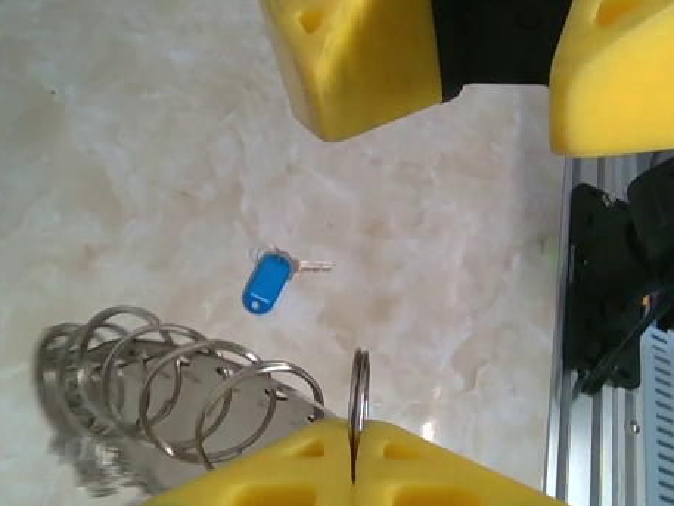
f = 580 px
Question: Compare the point at (80, 443) with the point at (654, 11): which one is closer to the camera?
Answer: The point at (654, 11).

Question: Of the point at (291, 379) and the point at (261, 118), which is a longer way from the camera?
Answer: The point at (261, 118).

Question: The point at (247, 199): more than 23 centimetres from the lens or not? (yes/no)
Answer: Yes.

Question: Work out how far the point at (247, 199) is from the point at (80, 443). Say it as you would aloud.
Answer: Twenty centimetres.

Question: What is the depth value of the point at (398, 2)? Say it as you would aloud.
Answer: Twelve centimetres.

Question: In the actual world, the point at (398, 2) is how far from the point at (261, 118)? Say it as you would aloud.
Answer: Thirty-nine centimetres.

Question: How far from the camera would you say the point at (379, 219) is? Say it as you would aloud.
Answer: Forty-eight centimetres.

Question: What's the distance between the point at (654, 11) and the point at (291, 379)? Say it as you would aloud.
Answer: Thirty-five centimetres.

